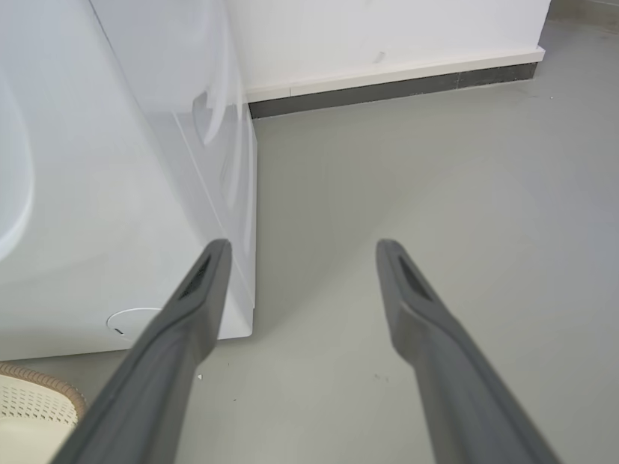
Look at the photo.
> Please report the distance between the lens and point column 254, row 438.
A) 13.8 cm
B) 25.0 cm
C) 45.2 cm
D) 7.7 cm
C
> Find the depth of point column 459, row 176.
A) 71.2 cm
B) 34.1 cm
A
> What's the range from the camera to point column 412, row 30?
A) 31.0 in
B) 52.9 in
A
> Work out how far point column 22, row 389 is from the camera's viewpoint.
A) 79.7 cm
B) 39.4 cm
B
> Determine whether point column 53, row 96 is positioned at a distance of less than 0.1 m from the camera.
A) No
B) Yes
A
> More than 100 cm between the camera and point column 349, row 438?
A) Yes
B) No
B
